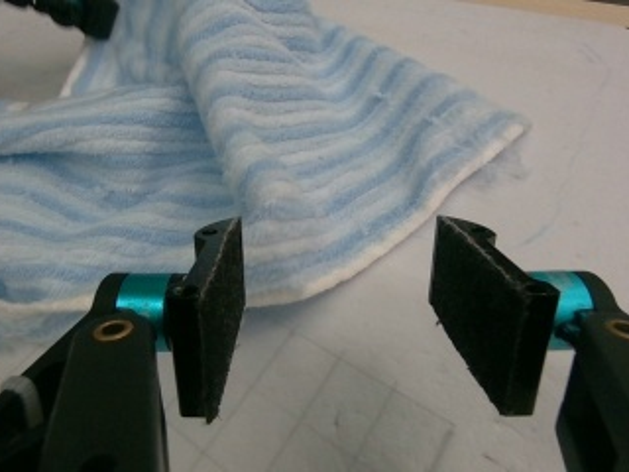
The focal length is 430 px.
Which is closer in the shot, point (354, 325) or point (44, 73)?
point (354, 325)

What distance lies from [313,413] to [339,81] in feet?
0.57

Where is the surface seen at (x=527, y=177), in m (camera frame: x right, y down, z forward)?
(0.092, -0.025, 0.189)

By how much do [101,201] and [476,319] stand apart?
0.18 m

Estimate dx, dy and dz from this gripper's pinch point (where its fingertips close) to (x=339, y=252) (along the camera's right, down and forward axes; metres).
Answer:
(0.006, 0.000, 0.055)

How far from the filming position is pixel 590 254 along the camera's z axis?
0.532ft

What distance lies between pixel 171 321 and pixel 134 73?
8.32 inches

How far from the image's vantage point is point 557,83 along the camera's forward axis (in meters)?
0.23

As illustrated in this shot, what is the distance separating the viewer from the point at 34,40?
0.32 metres

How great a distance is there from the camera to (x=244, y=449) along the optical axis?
12.8 cm

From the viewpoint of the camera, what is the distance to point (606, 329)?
68 mm

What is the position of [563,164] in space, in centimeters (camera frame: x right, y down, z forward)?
(10.9, -3.2, 19.2)

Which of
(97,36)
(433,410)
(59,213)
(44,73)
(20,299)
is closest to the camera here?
(433,410)

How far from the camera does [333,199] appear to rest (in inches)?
7.20

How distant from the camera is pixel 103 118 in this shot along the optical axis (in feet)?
0.67

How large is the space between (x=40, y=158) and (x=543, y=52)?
0.28 meters

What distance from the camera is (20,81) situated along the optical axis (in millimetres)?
282

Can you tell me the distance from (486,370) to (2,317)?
17.7cm

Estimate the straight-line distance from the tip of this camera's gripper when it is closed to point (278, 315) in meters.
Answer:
0.05

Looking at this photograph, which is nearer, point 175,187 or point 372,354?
point 372,354

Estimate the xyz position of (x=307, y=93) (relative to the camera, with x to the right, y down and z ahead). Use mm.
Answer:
(-4, -74, 220)

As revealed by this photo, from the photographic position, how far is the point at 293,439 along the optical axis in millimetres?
129

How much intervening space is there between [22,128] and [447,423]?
21.9cm

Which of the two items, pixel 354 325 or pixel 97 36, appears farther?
pixel 97 36

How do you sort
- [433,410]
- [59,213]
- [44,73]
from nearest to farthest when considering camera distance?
[433,410] → [59,213] → [44,73]

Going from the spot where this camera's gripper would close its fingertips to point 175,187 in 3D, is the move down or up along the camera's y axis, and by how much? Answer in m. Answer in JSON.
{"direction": "up", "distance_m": 0.029}

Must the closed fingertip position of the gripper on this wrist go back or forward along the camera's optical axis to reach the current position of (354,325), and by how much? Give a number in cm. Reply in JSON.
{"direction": "forward", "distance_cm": 3.8}
